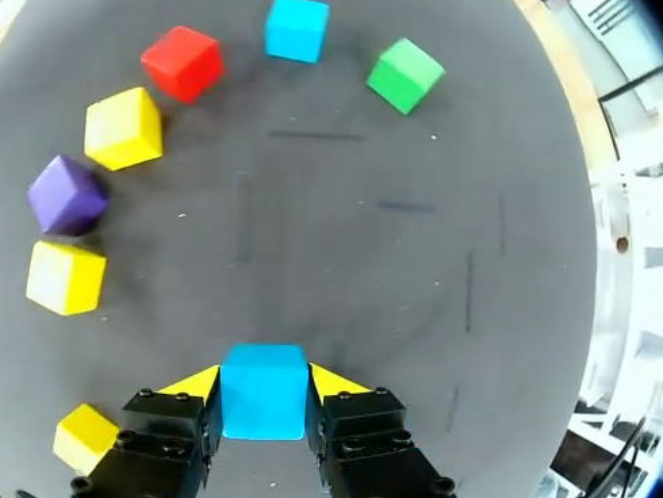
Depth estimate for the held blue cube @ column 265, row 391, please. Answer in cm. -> 8.5
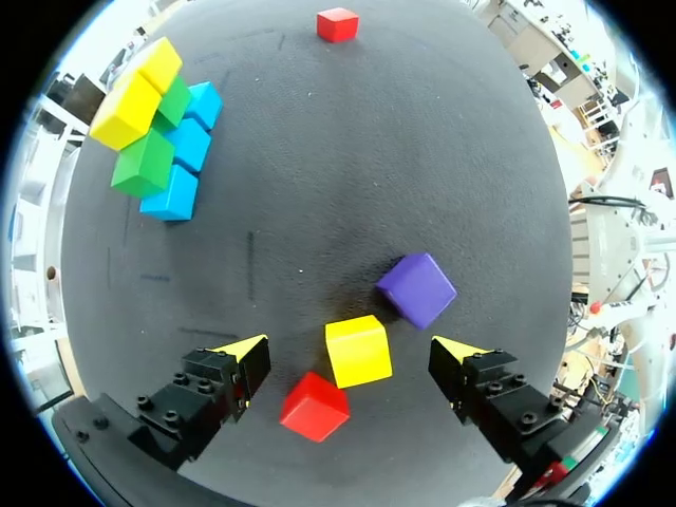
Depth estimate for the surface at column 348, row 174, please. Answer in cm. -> 13.6
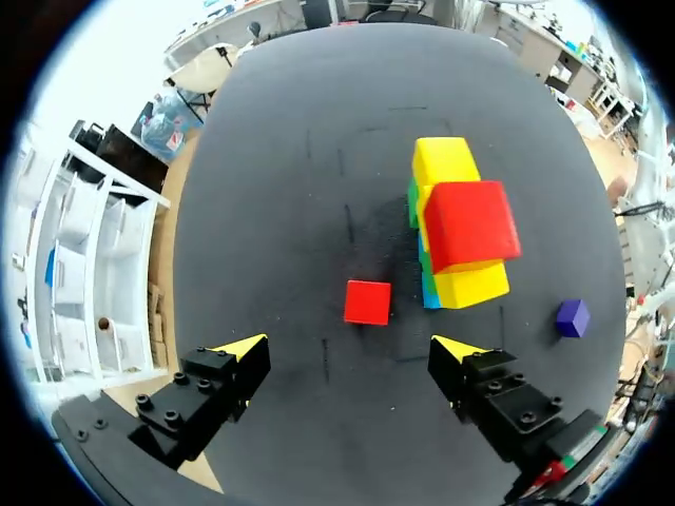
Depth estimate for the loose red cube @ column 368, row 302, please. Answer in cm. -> 15.3
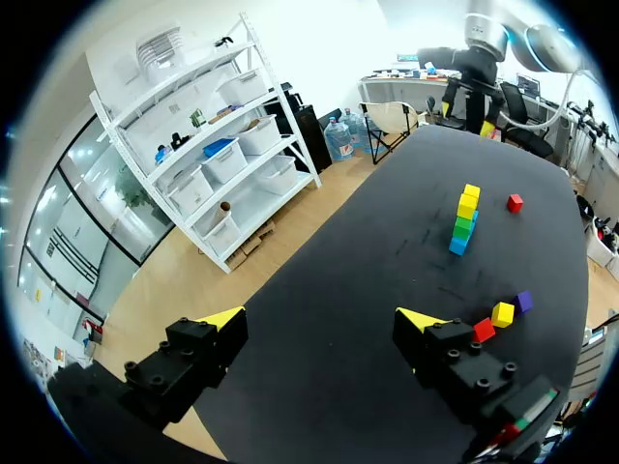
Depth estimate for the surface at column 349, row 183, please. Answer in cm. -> 177.8
